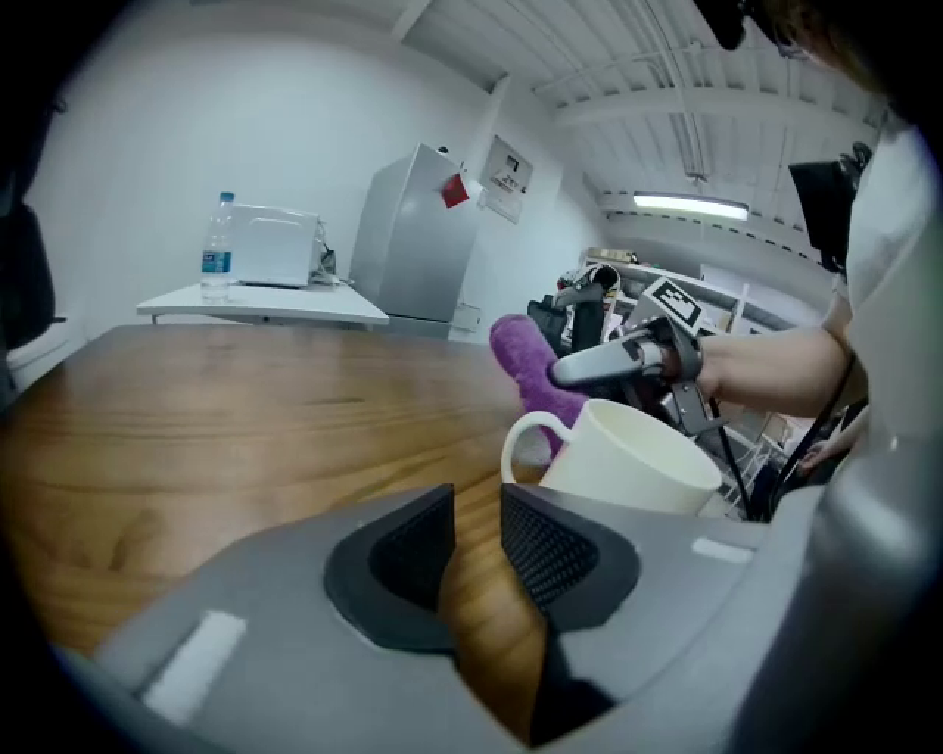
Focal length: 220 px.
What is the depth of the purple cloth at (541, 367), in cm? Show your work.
Actual size ≈ 4.2 cm
Opposite edges: (518, 384), (556, 357)
Apparent size = √((556 − 518)² + (384 − 357)²) = 47 px
Distance from the camera = focal length × actual size ÷ apparent size = 220 × 4.2 ÷ 47 = 19.7 cm
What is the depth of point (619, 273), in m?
2.601
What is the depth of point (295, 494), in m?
0.106
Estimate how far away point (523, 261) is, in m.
2.034
